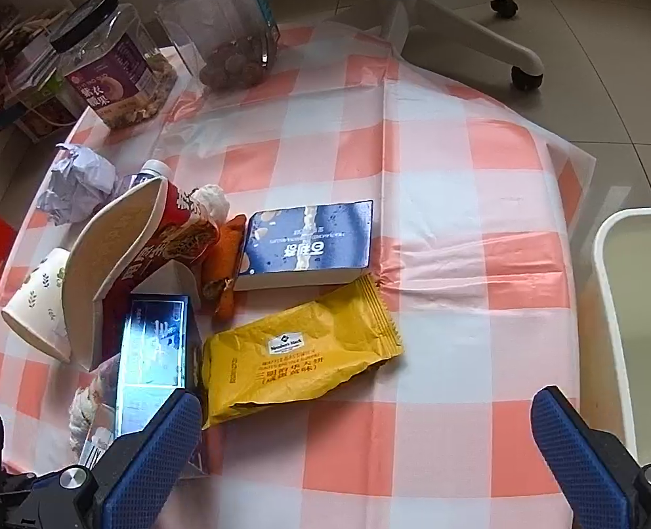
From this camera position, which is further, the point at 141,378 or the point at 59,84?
the point at 59,84

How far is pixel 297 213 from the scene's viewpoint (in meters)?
0.283

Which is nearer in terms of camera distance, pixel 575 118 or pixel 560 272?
pixel 560 272

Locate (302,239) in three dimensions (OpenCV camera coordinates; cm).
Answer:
(-1.6, -1.7, 26.9)

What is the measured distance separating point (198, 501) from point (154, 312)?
12.7 centimetres

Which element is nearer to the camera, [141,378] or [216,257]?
[141,378]

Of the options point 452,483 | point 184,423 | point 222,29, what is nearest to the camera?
point 184,423

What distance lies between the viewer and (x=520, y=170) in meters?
0.271

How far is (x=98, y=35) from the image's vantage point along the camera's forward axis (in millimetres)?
340

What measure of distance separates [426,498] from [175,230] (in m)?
0.210

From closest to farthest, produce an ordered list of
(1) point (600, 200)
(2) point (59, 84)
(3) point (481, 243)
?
(3) point (481, 243) → (1) point (600, 200) → (2) point (59, 84)

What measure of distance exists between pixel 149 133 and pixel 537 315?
438 mm

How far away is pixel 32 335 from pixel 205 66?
32.1cm

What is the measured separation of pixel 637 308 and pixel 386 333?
0.289 m

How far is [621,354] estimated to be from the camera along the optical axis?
0.187 meters

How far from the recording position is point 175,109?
425 millimetres

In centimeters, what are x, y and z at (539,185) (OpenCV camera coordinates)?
(15.4, -5.9, 26.2)

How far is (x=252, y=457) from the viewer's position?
0.755 ft

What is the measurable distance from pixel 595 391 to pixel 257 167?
12.48 inches

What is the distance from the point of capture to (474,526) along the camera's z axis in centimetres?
17.5

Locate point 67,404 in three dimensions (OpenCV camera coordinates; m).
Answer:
(-0.233, 0.119, 0.291)

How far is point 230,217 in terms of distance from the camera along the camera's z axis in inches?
12.89

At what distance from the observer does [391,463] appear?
0.206m
